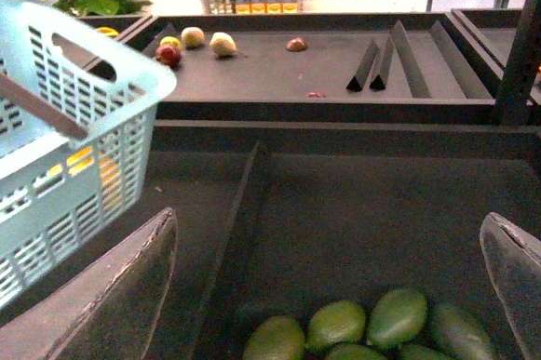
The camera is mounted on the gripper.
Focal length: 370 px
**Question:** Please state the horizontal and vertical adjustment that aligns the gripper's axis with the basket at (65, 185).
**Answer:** Left: 0.222m, down: 0.134m

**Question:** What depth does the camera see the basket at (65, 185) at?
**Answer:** 0.337m

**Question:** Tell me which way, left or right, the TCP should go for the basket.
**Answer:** Left

